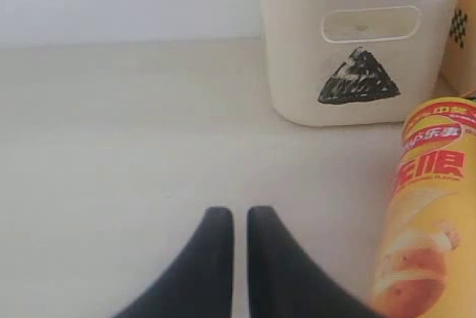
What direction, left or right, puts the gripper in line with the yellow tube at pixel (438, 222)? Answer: right
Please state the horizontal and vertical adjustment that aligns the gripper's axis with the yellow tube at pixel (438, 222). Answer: 4.1 in to the right / 2.8 in down
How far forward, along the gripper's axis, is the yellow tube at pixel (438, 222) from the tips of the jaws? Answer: approximately 5.3 in
